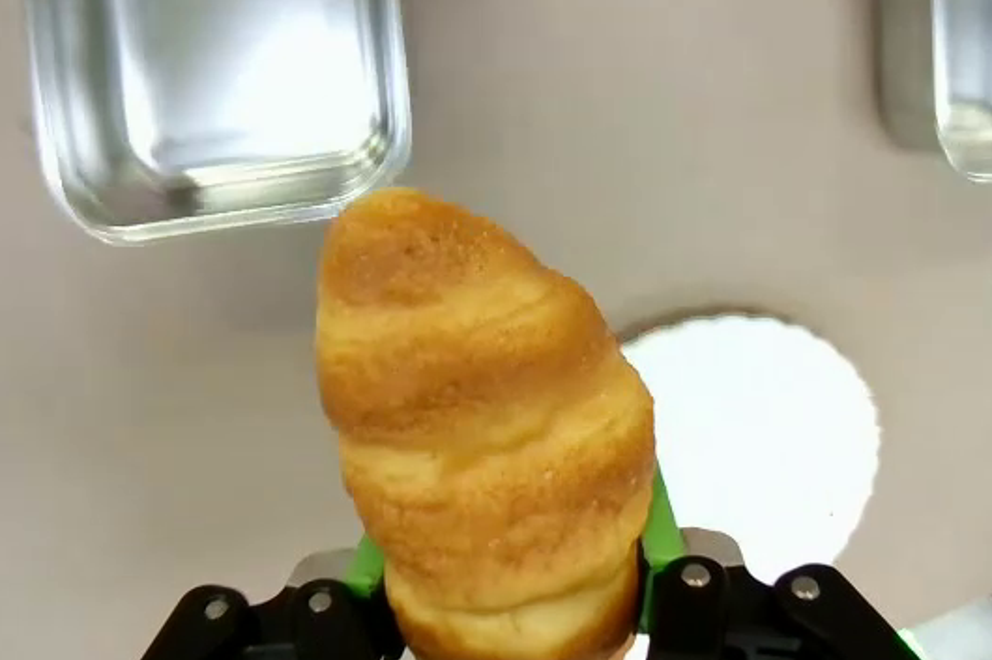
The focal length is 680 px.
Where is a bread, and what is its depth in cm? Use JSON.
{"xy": [487, 408], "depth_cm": 9.6}
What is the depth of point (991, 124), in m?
0.279
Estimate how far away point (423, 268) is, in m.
0.096
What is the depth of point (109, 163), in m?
0.235
